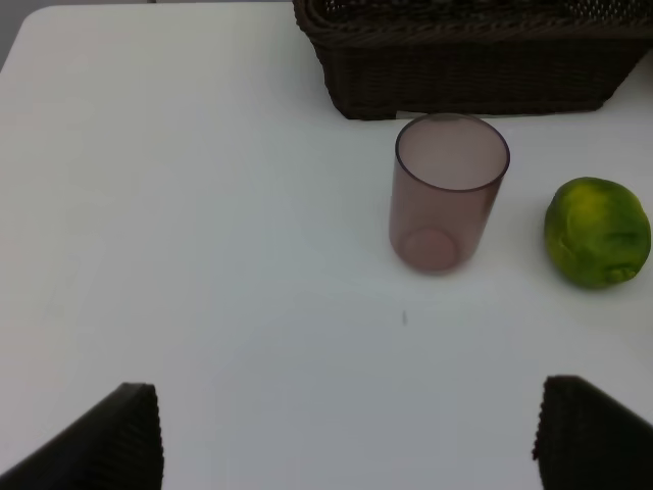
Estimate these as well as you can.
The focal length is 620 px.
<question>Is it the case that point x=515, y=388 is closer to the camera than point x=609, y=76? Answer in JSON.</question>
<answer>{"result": true}</answer>
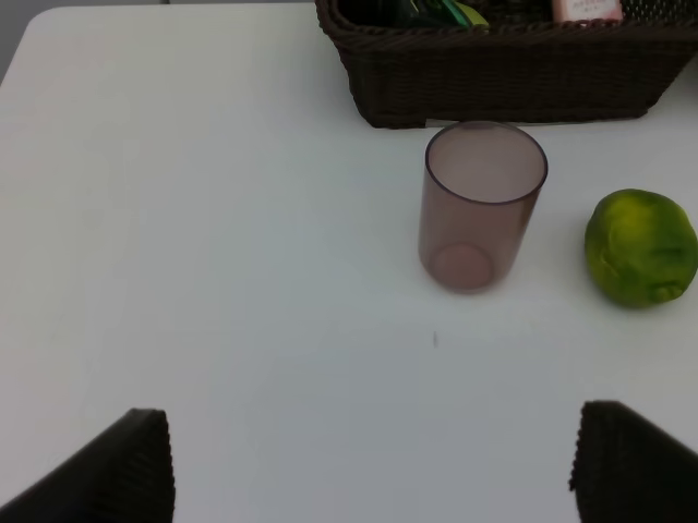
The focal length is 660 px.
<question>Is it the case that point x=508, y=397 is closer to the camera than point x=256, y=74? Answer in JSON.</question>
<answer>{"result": true}</answer>
